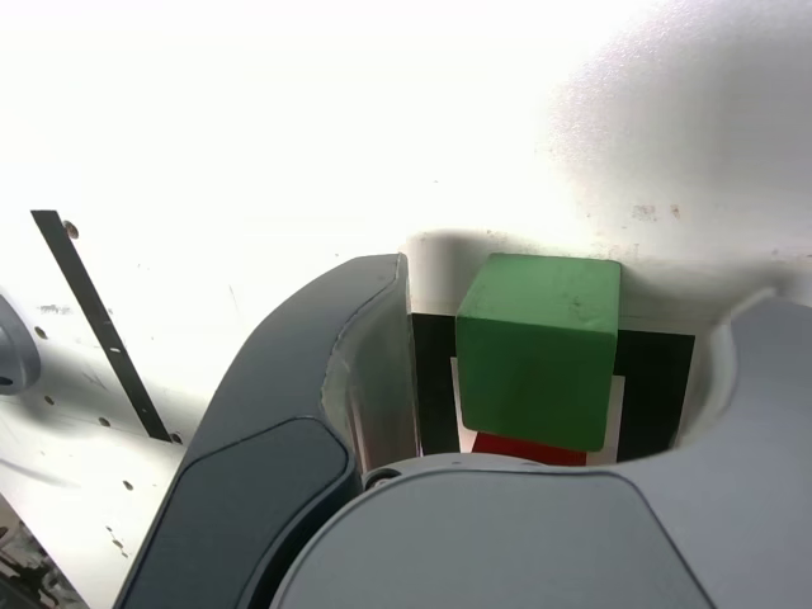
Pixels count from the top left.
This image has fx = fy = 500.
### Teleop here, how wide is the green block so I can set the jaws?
About 39 mm.

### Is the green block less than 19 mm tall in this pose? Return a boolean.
False

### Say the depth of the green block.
About 125 mm.

